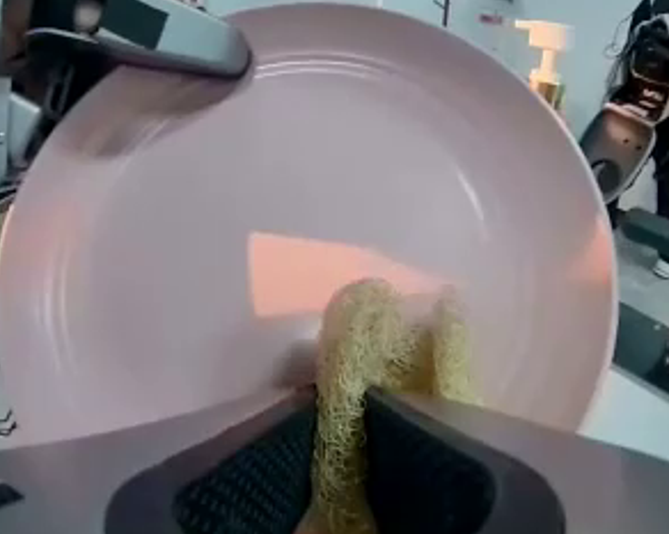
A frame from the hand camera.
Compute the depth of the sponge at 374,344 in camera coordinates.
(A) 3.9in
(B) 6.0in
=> A
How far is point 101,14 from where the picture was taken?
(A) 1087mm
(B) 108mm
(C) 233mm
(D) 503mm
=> B
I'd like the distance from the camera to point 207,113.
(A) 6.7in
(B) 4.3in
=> A
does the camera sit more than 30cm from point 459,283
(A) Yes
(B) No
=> B
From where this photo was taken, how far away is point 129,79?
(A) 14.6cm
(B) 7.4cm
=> A
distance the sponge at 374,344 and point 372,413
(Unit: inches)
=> 0.8in
